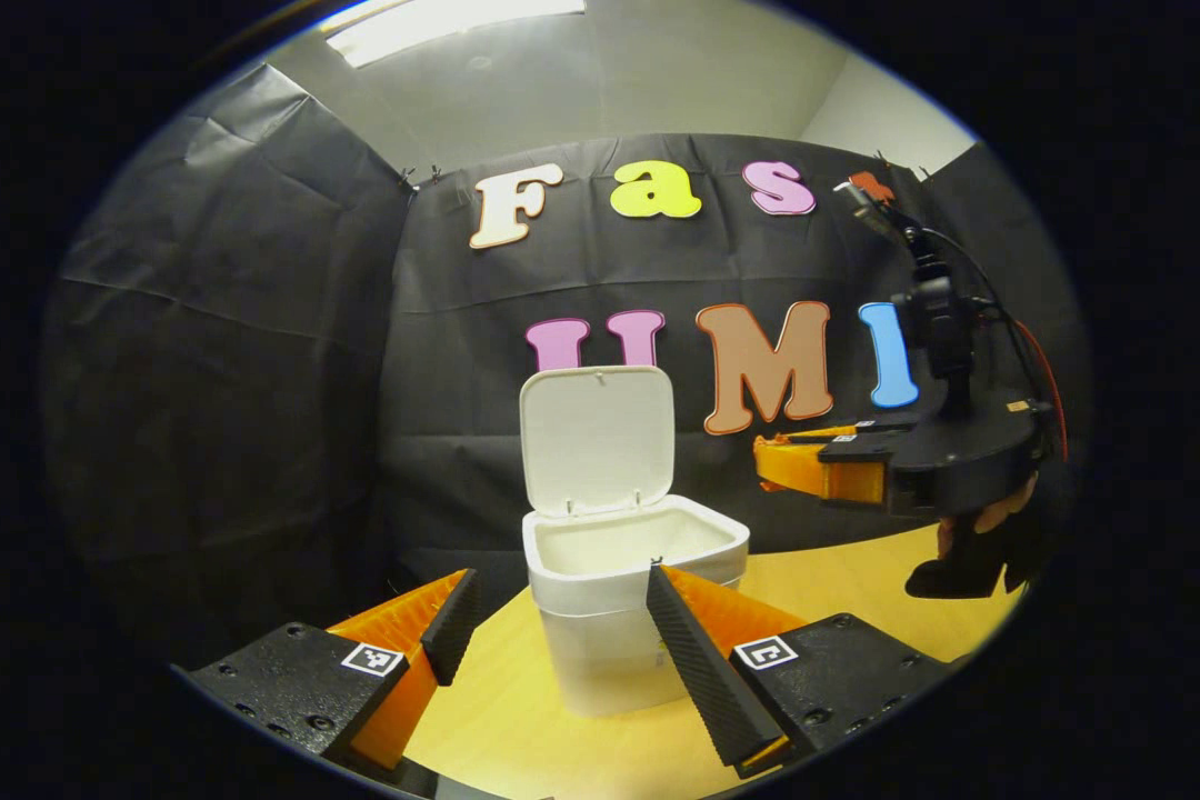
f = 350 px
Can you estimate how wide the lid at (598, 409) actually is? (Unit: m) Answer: 0.190 metres.
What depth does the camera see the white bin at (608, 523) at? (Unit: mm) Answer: 416 millimetres.
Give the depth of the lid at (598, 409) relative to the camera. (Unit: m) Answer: 0.406 metres.
